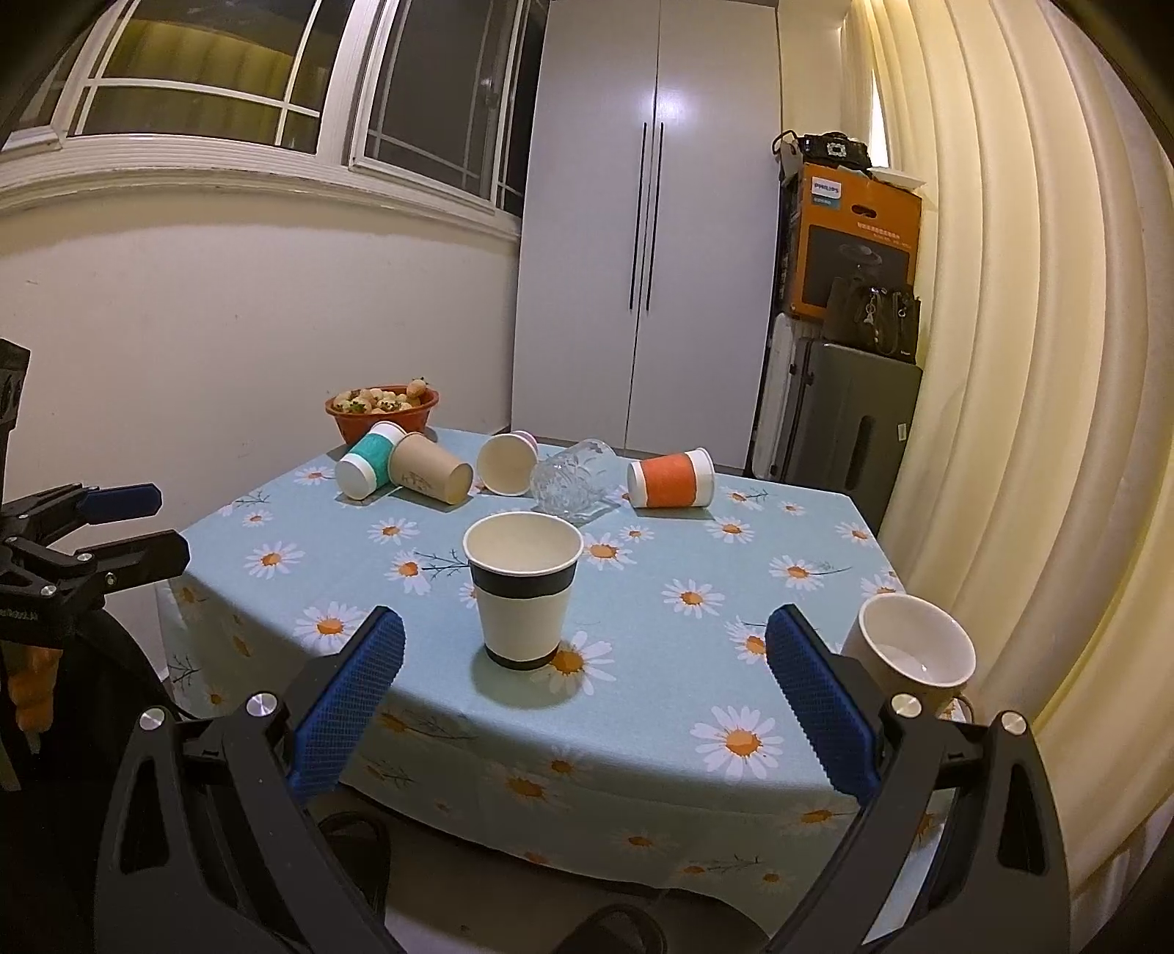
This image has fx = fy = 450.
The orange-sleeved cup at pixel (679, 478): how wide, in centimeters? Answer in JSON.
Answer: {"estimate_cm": 6.1}
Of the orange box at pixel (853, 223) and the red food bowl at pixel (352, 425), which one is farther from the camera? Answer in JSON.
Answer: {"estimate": "orange box"}
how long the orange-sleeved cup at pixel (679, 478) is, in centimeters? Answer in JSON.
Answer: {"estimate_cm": 10.3}
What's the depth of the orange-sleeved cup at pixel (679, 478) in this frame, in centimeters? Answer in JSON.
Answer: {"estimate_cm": 50.8}
